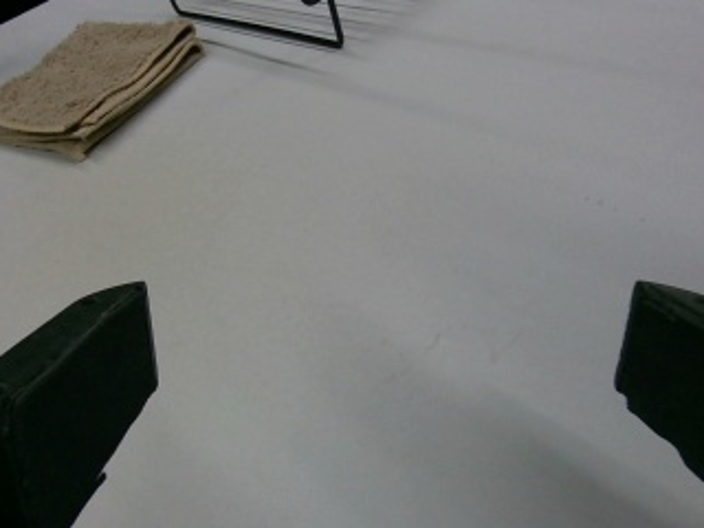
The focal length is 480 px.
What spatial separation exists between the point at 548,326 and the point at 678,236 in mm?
57

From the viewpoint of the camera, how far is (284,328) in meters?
0.169

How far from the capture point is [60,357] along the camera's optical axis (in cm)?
6.5

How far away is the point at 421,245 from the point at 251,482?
0.325 ft

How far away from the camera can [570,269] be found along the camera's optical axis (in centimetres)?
16.0

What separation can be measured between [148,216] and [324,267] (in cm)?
10.2

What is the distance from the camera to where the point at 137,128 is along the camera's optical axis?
0.288 m

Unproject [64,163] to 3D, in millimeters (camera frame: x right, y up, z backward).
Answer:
(-172, 60, -281)

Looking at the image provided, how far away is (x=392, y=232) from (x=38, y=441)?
14.4 cm

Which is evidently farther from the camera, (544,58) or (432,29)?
(432,29)

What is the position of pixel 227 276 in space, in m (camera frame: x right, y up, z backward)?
(-0.050, -0.005, -0.191)

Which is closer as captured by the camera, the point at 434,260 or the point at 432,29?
the point at 434,260

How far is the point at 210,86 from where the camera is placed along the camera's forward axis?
0.303 m

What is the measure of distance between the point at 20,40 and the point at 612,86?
1.712ft

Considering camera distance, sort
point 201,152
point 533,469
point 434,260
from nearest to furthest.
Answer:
point 533,469 < point 434,260 < point 201,152

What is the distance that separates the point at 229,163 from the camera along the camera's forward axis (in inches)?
9.53

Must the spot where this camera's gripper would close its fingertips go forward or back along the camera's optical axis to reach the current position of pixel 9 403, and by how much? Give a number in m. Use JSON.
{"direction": "back", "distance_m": 0.056}

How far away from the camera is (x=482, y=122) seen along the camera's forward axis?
22.1cm

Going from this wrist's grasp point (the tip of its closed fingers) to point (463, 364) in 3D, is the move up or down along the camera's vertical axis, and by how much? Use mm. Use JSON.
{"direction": "down", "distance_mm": 24}

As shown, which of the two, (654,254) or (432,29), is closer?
(654,254)

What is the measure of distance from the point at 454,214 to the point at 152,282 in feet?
0.415

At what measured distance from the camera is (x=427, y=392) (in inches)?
5.62

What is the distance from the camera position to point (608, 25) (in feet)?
0.823

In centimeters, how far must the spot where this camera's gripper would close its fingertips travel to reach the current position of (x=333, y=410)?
5.2

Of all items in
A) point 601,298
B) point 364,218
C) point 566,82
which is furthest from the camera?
point 566,82

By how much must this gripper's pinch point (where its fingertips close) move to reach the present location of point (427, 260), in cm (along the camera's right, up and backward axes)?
(2.2, 0.8, -6.2)

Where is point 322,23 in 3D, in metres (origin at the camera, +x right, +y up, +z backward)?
(-0.021, 0.167, -0.330)
